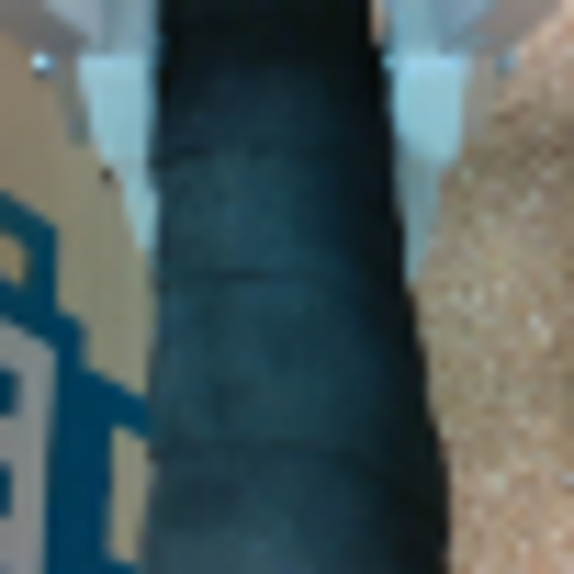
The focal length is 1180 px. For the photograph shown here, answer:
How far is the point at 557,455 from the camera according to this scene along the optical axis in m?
0.25

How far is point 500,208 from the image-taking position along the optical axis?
0.28 m

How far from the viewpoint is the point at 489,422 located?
0.26 metres

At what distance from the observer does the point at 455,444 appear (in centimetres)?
26.3

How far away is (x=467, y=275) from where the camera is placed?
10.92 inches

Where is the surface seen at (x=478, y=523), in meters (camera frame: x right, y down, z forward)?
(0.041, 0.051, 0.255)

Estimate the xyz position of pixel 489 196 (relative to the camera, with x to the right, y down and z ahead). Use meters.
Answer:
(0.049, -0.022, 0.283)

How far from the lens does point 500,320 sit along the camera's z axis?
0.885 ft

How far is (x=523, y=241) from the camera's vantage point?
27.5cm

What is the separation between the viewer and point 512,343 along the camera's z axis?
0.874ft

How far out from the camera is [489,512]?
25.4cm
